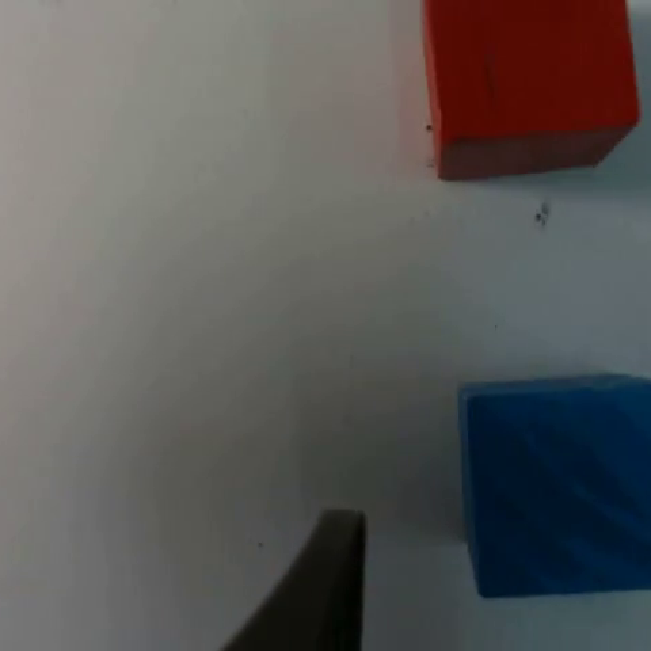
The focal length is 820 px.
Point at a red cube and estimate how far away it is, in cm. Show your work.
Location: (530, 77)
Opposite edges: (430, 91), (634, 71)
Apparent size = sqrt((634 - 430)**2 + (91 - 71)**2) = 205 px
Physical size ~ 5.2 cm
Depth = focal length * physical size / apparent size = 820 * 5.2 / 205 = 20.8 cm
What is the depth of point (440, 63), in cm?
21.6
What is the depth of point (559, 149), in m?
0.232
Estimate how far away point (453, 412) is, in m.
0.258
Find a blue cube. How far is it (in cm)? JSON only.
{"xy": [570, 501], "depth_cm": 20.5}
